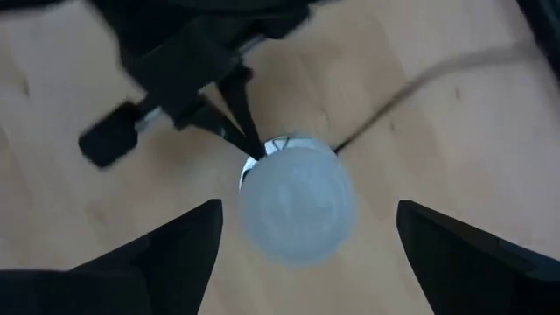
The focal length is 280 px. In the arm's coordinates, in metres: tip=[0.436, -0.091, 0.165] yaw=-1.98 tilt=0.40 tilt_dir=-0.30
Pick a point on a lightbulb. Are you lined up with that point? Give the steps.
Lightbulb: at (296, 196)
Where the gripper would land: (308, 202)
Offset right in the image: about -0.005 m
Offset up in the image: about 0.002 m
Image right, in the arm's axes = (cos(yaw), sin(yaw)) = (cos(-1.98), sin(-1.98)) = (-0.398, -0.917)
Image up, in the arm's axes = (-sin(yaw), cos(yaw)) = (0.917, -0.398)
Move = offset right * image right + offset up * image up = -0.005 * (-0.398, -0.917) + 0.002 * (0.917, -0.398) = (0.004, 0.004) m
Goal = tip + move = (0.436, -0.091) + (0.004, 0.004) = (0.440, -0.087) m
Length of the move = sqrt(0.004^2 + 0.004^2) = 0.006 m
Lined up (within 0.02 m)? 0.006 < 0.02, so yes
